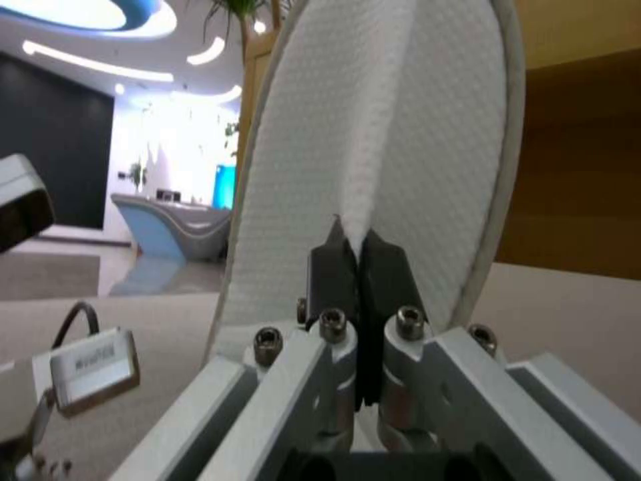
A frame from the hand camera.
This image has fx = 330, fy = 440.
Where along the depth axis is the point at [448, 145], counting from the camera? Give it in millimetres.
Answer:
145 mm
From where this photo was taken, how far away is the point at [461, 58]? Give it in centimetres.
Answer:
14.4 cm
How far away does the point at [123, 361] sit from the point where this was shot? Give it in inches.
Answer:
7.2 in
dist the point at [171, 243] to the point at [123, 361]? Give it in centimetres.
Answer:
575.1 cm
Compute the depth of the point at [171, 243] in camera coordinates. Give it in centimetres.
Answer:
541.2 cm
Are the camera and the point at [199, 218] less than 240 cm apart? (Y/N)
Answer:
N
